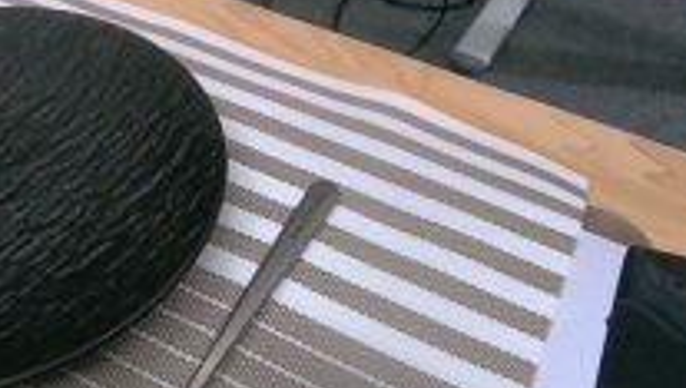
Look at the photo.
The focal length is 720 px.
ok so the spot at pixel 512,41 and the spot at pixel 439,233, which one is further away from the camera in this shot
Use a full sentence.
Out of the spot at pixel 512,41 and the spot at pixel 439,233, the one further from the camera is the spot at pixel 512,41.

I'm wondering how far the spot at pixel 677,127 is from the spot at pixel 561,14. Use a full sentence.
The Euclidean distance from the spot at pixel 561,14 to the spot at pixel 677,127 measures 34.6 cm.

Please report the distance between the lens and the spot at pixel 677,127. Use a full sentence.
From the lens, the spot at pixel 677,127 is about 137.3 cm away.

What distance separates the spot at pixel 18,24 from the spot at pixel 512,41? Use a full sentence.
As the crow flies, the spot at pixel 18,24 to the spot at pixel 512,41 is 127.1 cm.

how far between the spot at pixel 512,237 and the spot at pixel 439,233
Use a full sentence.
distance from the spot at pixel 512,237 to the spot at pixel 439,233 is roughly 3.0 cm

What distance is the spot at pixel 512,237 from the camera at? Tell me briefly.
The depth of the spot at pixel 512,237 is 30.9 cm.

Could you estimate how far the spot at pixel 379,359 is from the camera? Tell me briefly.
The depth of the spot at pixel 379,359 is 26.0 cm.

